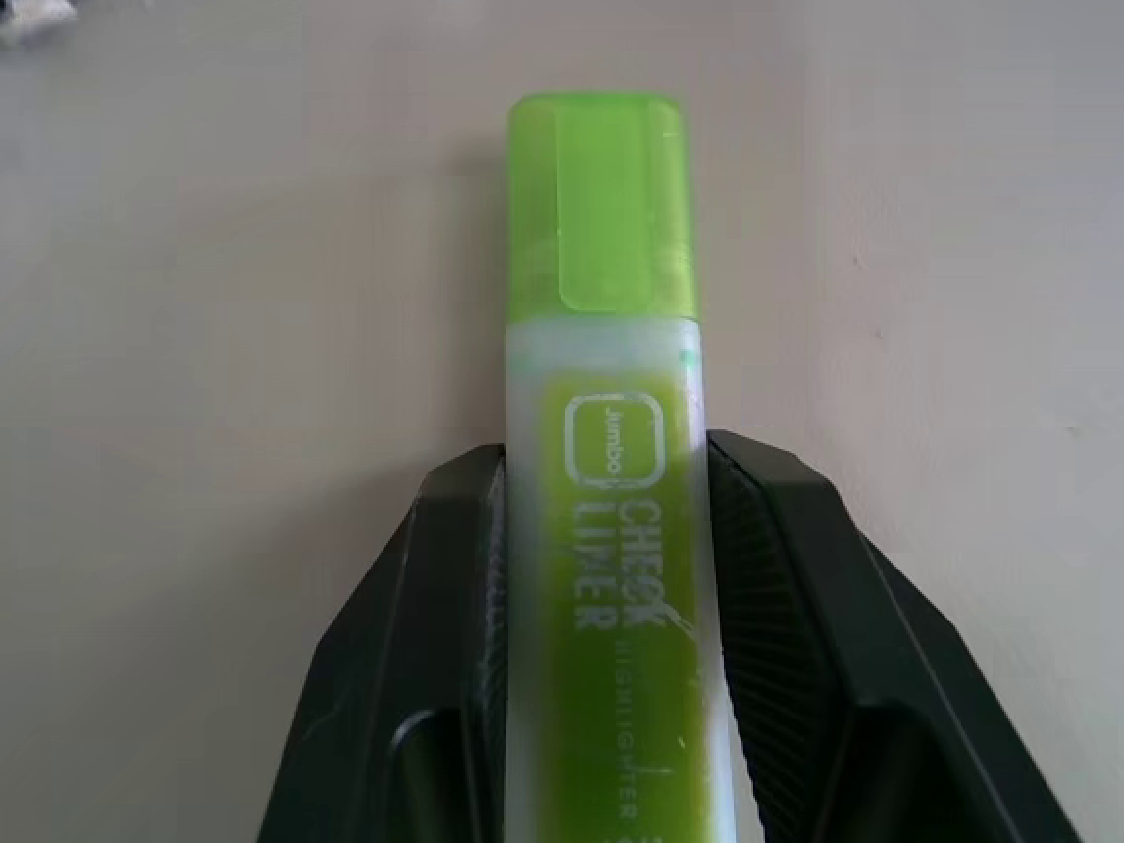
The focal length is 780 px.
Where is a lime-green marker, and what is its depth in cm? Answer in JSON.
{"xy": [616, 753], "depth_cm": 7.9}
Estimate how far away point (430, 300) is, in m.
0.110
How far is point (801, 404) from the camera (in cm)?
11.0
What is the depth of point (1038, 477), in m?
0.108
